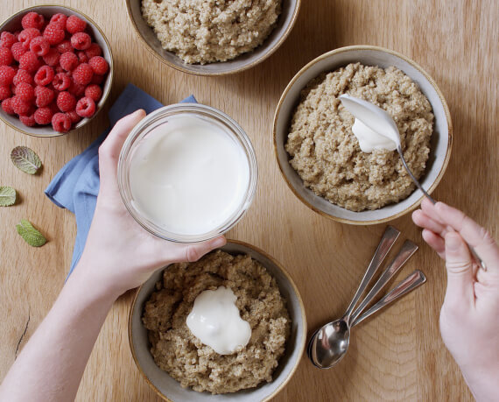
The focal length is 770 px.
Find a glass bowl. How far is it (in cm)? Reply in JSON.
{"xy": [143, 137], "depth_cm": 63.8}
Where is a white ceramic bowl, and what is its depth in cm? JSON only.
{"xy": [366, 59], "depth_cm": 69.3}
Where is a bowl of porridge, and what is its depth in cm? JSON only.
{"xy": [336, 145], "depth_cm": 67.5}
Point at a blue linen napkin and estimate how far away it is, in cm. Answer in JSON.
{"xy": [87, 168], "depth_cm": 72.7}
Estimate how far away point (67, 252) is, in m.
0.751
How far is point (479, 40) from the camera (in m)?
0.733
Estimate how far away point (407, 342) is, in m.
0.744
